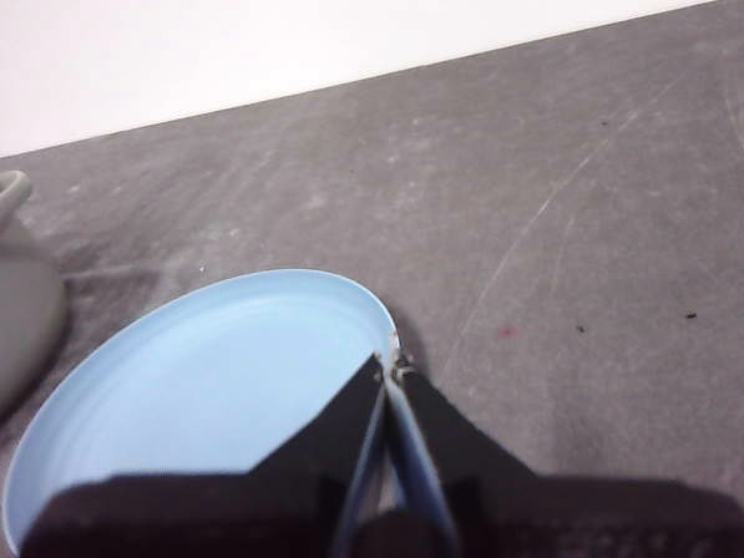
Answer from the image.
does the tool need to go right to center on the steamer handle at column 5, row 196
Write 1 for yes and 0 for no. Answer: 0
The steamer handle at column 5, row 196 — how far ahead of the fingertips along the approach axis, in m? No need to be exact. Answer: 0.19 m.
